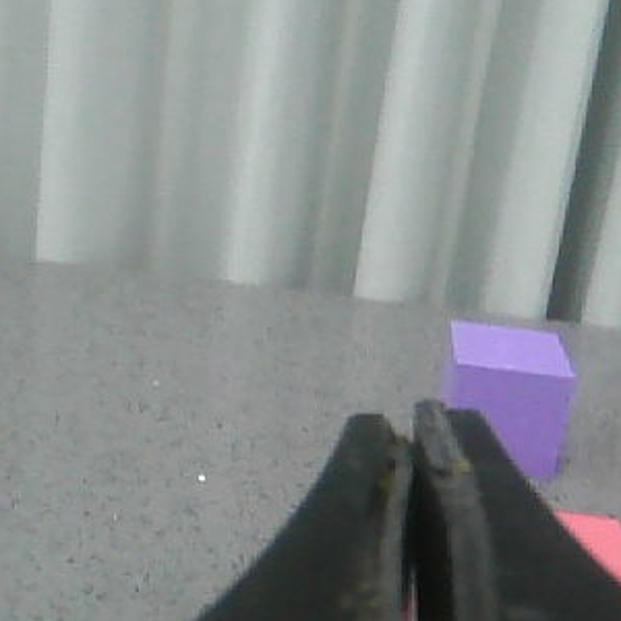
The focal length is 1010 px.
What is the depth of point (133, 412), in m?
0.532
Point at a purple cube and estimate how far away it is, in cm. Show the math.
Location: (512, 375)
Edges: (443, 390), (568, 409)
Size in pixels = sqrt((568 - 443)^2 + (409 - 390)^2) = 126 px
Actual size: about 6.3 cm
Distance from the camera = focal length * actual size / size in pixels = 1010 * 6.3 / 126 = 50.5 cm
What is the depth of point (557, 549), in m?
0.086
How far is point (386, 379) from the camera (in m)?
0.615
